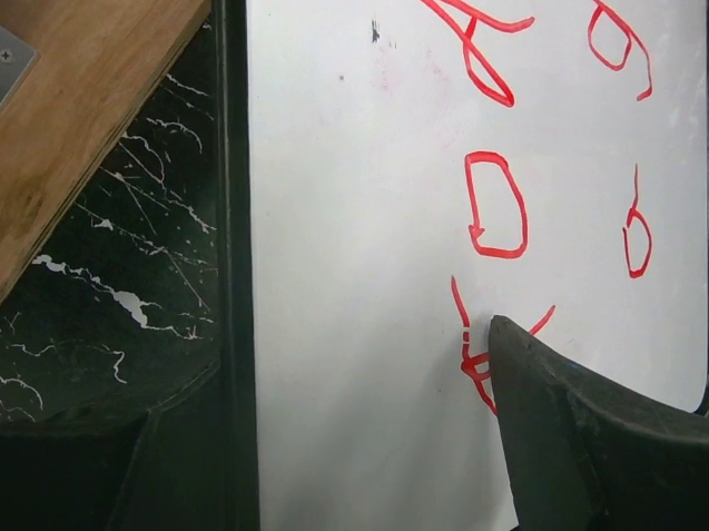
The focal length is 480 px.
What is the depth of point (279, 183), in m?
0.109
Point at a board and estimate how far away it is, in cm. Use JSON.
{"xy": [106, 40], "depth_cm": 28.4}
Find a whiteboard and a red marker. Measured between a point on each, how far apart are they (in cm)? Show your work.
Whiteboard: pixel (492, 188), depth ≈ 15.2 cm
Red marker: pixel (476, 157), depth ≈ 14.7 cm
Offset across the image ≈ 1.0 cm
Depth offset = 15.2 - 14.7 = 0.5 cm
Straight-line distance = √(offset across the image² + depth offset²) = √(1.0² + 0.5²) = 1.1 cm
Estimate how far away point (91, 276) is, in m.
0.298
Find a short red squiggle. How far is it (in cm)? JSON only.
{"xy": [502, 96], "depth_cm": 15.4}
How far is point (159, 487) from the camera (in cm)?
7.3
